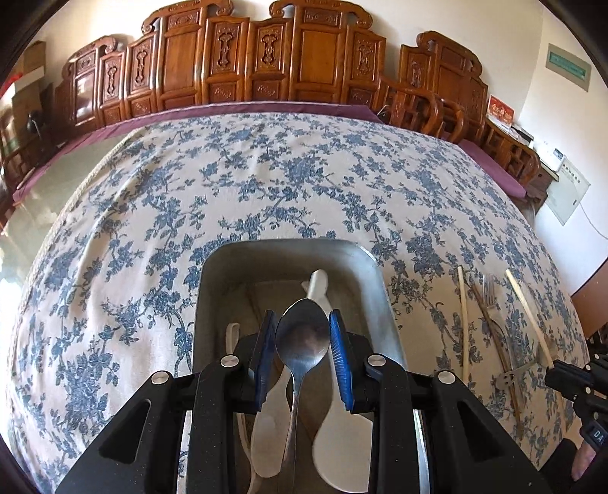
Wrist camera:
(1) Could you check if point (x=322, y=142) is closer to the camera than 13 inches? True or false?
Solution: False.
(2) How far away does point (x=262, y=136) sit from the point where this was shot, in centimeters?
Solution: 40 centimeters.
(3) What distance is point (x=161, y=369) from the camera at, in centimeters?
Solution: 15 centimeters.
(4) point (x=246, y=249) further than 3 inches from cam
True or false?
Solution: True.
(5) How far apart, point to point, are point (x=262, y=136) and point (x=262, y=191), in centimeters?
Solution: 19 centimeters.
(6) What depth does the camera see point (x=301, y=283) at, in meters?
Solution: 0.20 meters.
